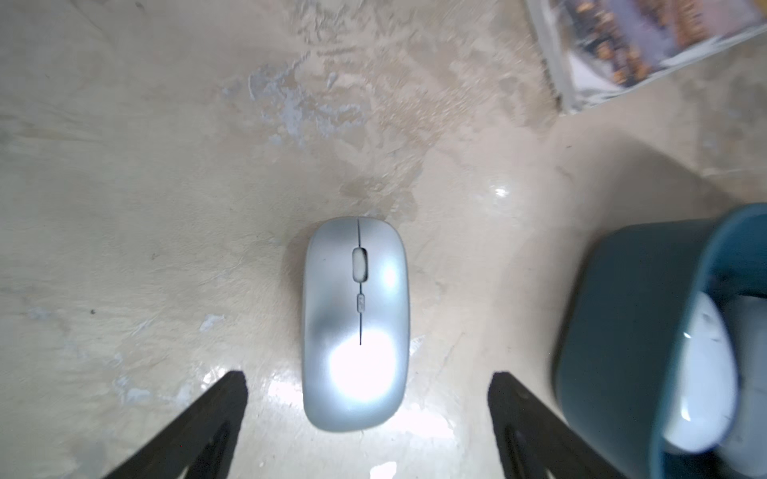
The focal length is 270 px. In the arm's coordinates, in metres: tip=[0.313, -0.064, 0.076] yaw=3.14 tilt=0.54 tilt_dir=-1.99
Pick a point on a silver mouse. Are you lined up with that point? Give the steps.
Silver mouse: pixel (356, 323)
Spot straight below the gripper: (354, 345)
Gap right in the image ≈ 0.001 m
Gap up in the image ≈ 0.010 m
Image right, in the arm's axes = (cos(yaw), sin(yaw)) = (cos(3.14), sin(3.14)) = (-1.000, 0.002)
Image up, in the arm's axes = (-sin(yaw), cos(yaw)) = (-0.002, -1.000)
Move = gap right * image right + gap up * image up = 0.001 * (-1.000, 0.002) + 0.010 * (-0.002, -1.000) = (-0.001, -0.010) m
Goal = tip + move = (0.313, -0.064) + (-0.001, -0.010) = (0.312, -0.074) m
Length of the move = sqrt((-0.001)^2 + (-0.010)^2) = 0.010 m
Lined up (within 0.02 m)? 0.010 < 0.02, so yes
